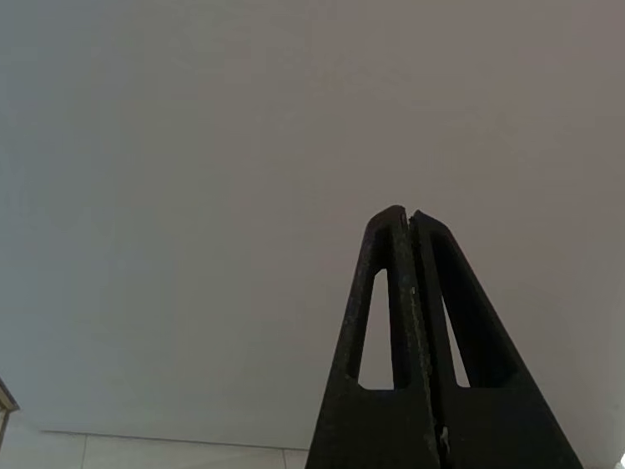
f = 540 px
So how far away from us is pixel (298, 397) in this picture, in inches? A rough figure will do.
Answer: roughly 30 inches
how far pixel (584, 415) from pixel (190, 214)
(in inches) A rough figure will do.
Answer: roughly 24 inches
Estimate the distance between the camera and pixel (468, 173). (in inches) A rough figure will do.
Answer: roughly 20 inches
What depth would a depth sensor at the camera report for pixel (190, 214), in inches? A rough figure will do.
Answer: roughly 23 inches
I need to know which is nearer the camera, pixel (258, 161) or pixel (584, 415).
Answer: pixel (258, 161)
Distance of pixel (129, 428) from the lens, in inches? A rough figure will do.
Answer: roughly 35 inches
Please tell me the depth of pixel (130, 25) as seen from the camera. (in inches) A rough figure will do.
Answer: roughly 18 inches
Distance from pixel (129, 428) to pixel (258, 161), in inches? A rough figure will do.
Answer: roughly 22 inches
